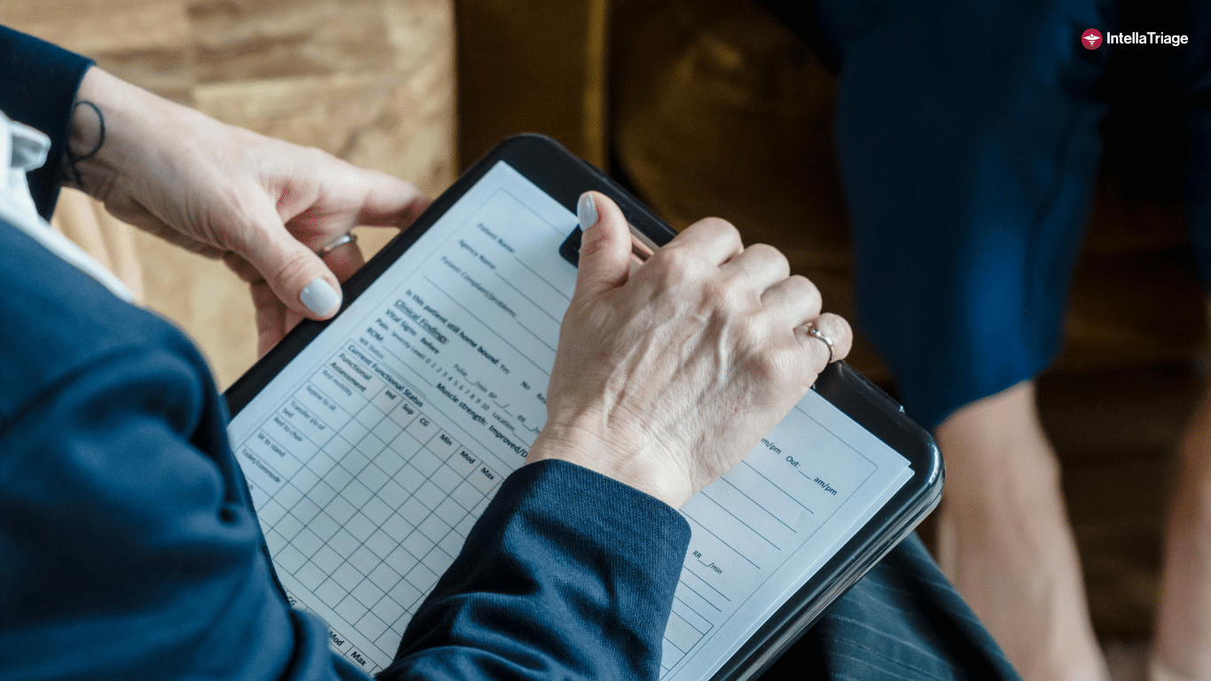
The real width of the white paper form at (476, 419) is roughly 21.7 centimetres.
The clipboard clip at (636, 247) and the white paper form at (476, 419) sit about 8.4 centimetres from each other.
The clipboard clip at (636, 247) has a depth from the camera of 40.0 centimetres.
